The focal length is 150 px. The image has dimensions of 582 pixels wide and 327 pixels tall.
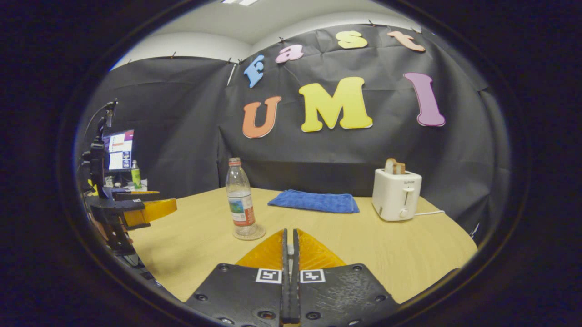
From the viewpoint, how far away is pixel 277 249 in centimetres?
9.9

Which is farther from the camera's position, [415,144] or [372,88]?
[372,88]

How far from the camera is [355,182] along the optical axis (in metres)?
0.614

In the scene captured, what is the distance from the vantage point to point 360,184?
0.604 metres

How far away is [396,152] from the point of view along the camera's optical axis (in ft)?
1.614

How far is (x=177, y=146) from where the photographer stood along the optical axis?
32.00 inches

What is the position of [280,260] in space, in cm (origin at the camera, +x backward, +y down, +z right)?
(-8.2, 7.5, -0.9)

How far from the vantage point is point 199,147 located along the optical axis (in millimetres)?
962

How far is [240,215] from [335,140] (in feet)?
1.772

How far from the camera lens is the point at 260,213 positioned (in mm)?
482

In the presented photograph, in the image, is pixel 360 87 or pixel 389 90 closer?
pixel 389 90

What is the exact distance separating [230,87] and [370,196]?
1447 mm

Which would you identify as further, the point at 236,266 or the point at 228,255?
the point at 228,255

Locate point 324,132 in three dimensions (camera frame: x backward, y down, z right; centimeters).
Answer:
(-67.5, -19.2, 15.5)

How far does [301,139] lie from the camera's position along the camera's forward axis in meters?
0.739

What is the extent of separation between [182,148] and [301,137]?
0.885 meters
